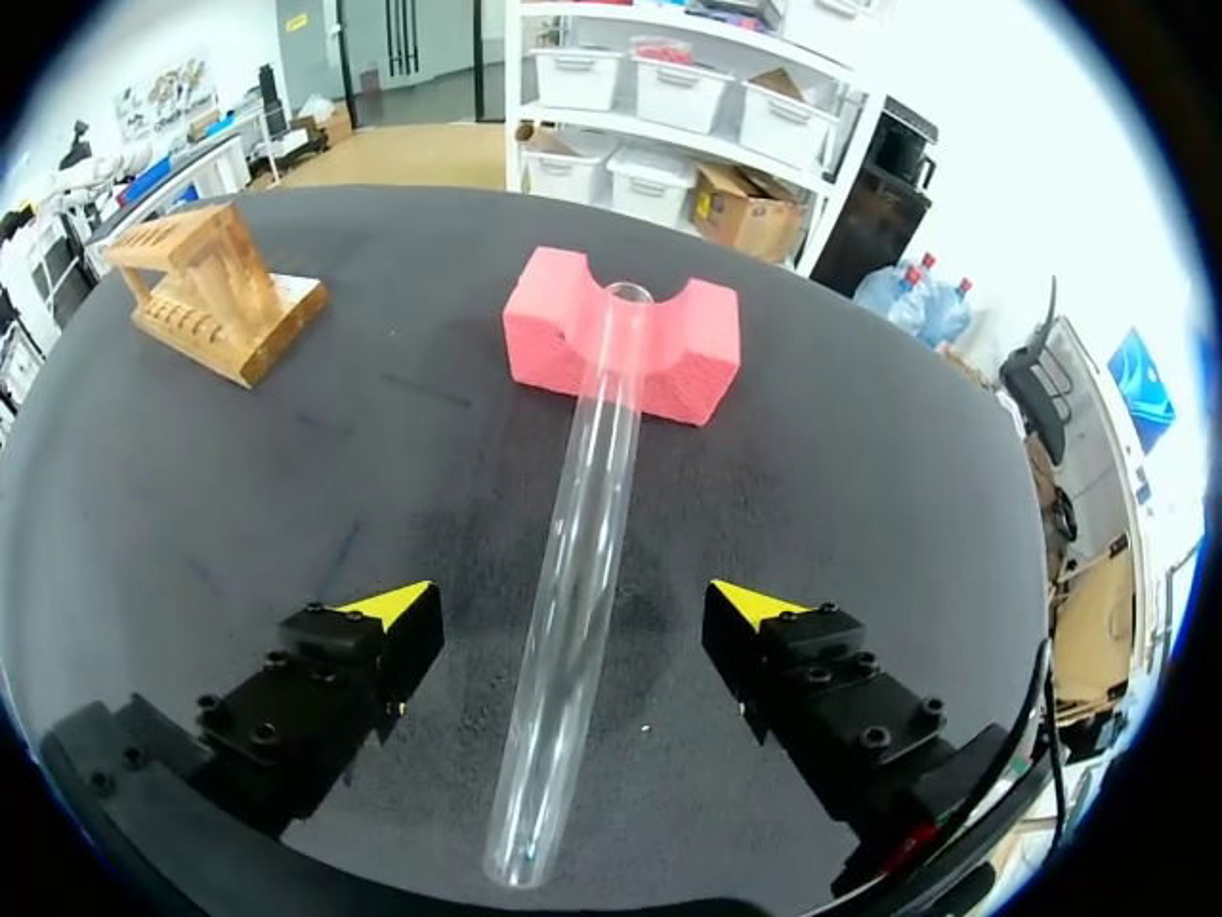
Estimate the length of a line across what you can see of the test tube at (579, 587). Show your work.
Actual span: about 2.3 cm
Opposite edges: (539, 580), (614, 594)
Span in pixels = sqrt((614 - 539)^2 + (594 - 580)^2) = 76 px
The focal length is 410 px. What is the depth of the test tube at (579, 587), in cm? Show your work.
Distance from the camera = focal length * actual span / span in pixels = 410 * 2.3 / 76 = 12.4 cm
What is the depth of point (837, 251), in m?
1.205
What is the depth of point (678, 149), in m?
1.249
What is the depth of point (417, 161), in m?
1.999
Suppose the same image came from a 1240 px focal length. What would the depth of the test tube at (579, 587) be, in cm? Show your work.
Distance from the camera = focal length * actual span / span in pixels = 1240 * 2.3 / 76 = 37.5 cm
